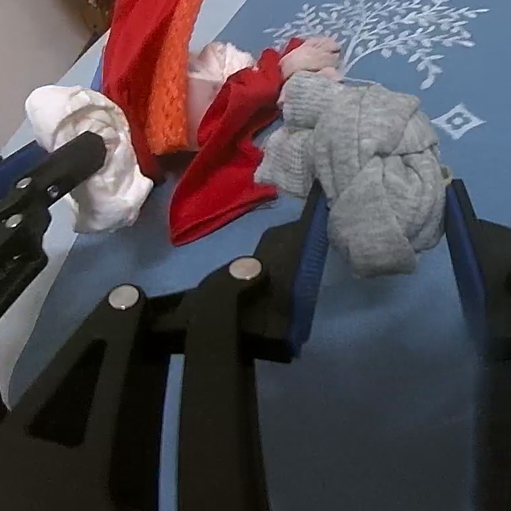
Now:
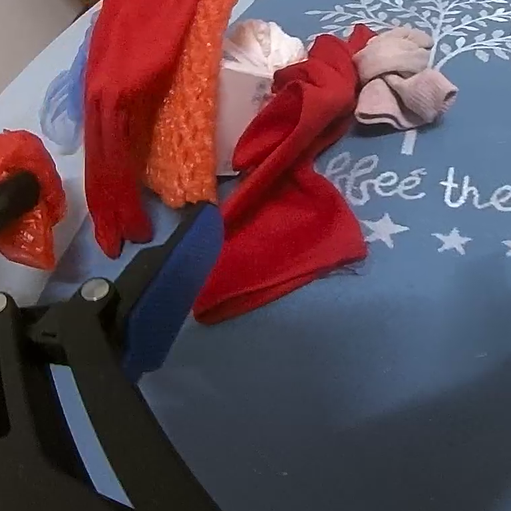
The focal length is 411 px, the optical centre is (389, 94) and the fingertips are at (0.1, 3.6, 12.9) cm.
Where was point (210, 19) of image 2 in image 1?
[176, 40]
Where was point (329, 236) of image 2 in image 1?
[254, 184]
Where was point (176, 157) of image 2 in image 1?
[157, 134]
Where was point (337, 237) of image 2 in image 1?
[258, 183]
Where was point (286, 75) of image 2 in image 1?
[229, 79]
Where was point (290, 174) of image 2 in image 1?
[234, 146]
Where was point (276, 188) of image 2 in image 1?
[226, 155]
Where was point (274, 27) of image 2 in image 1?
[229, 46]
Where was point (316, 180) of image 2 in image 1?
[252, 149]
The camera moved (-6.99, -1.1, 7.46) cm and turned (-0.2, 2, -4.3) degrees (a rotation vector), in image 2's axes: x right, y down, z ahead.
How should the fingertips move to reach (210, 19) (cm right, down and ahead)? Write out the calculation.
Same point in image 1: (176, 40)
Lens distortion: too large to triangulate
Depth ~ 15.6 cm
Right of the camera ~ -7.4 cm
Down from the camera ~ -3.1 cm
From the fingertips = (right, down, depth) - fingertips = (-7.4, -3.1, 15.6) - (0.1, 3.6, 12.9) = (-7.5, -6.7, 2.7) cm
Is that point where the fingertips would close? no
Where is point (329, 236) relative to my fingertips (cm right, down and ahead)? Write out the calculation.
Same point in image 1: (254, 184)
Lens distortion: too large to triangulate
Depth ~ 15.8 cm
Right of the camera ~ -2.4 cm
Down from the camera ~ 5.7 cm
From the fingertips = (right, down, depth) - fingertips = (-2.4, 5.7, 15.8) - (0.1, 3.6, 12.9) = (-2.5, 2.1, 2.9) cm
Is that point where the fingertips would close? no
